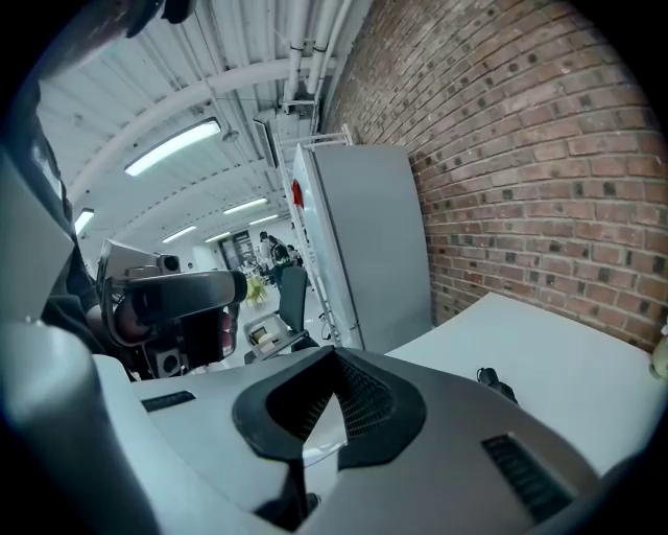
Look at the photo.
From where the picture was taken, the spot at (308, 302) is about 295cm away.
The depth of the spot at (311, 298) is 309cm.
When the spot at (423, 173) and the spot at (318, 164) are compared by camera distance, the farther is the spot at (423, 173).
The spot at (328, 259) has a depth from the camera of 69cm.
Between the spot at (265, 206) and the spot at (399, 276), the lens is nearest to the spot at (399, 276).
